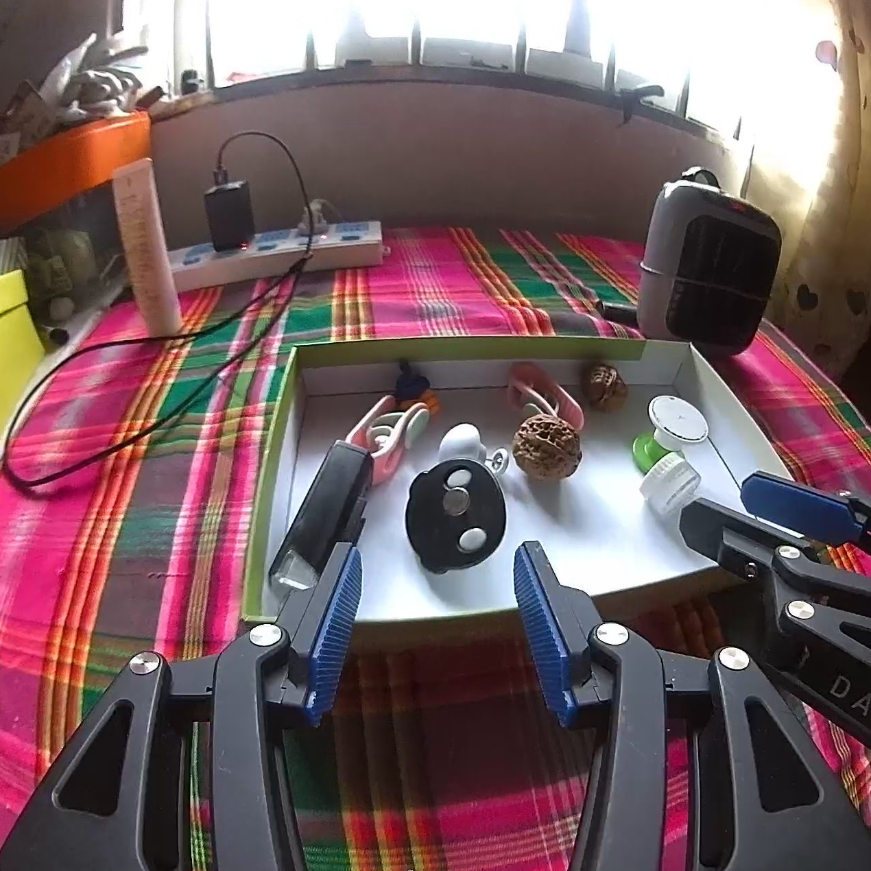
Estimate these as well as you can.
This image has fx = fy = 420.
Would a gripper nudging the tray at (610, 547) straight to the image's vertical midline push it right or left?
A: left
B: right
Answer:
A: left
Which side of centre, left or right, is the only one the part of the tray at (610, 547) is present in?
A: right
B: left
Answer:
A: right
